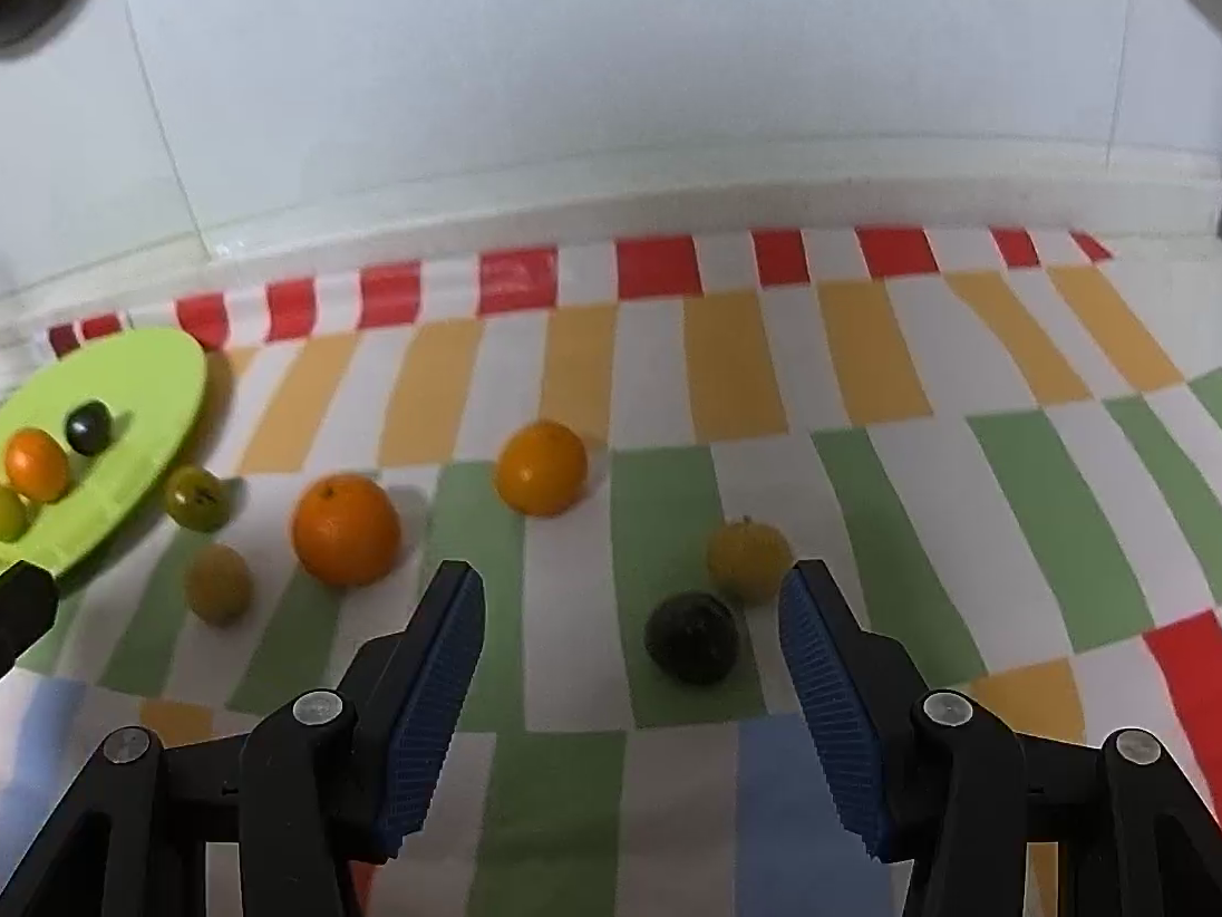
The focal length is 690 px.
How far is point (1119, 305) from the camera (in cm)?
30.6
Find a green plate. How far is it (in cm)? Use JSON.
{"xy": [158, 364], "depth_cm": 33.0}
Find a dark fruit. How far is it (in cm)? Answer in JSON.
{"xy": [692, 636], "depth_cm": 17.8}
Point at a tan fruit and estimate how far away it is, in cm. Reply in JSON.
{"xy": [219, 581], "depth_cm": 20.6}
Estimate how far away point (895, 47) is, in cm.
31.9
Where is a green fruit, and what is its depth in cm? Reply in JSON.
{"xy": [195, 494], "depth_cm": 23.7}
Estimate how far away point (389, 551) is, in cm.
22.1
